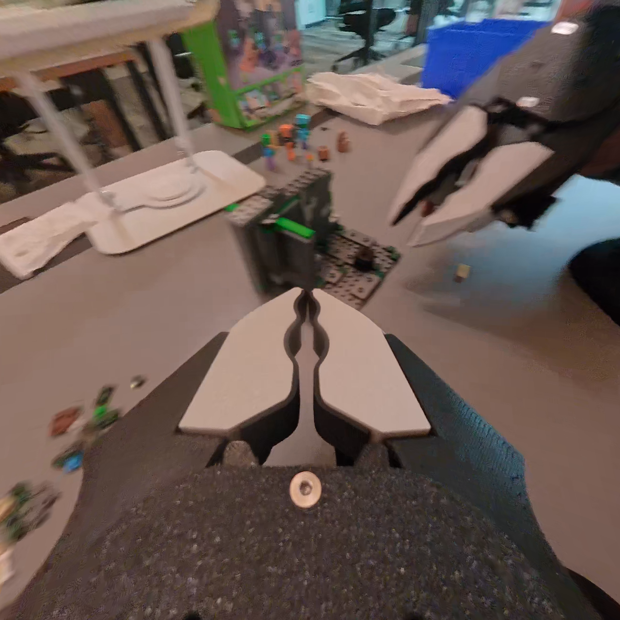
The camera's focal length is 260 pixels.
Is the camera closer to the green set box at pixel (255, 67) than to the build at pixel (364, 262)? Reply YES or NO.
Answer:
NO
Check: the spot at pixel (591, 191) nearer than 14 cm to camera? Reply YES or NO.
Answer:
NO
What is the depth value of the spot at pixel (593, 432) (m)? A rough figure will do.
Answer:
0.17 m
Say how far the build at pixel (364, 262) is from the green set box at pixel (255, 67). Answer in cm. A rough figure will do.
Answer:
44 cm
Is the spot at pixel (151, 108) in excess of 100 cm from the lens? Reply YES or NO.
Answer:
YES
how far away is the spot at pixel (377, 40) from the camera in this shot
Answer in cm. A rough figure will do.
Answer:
350 cm
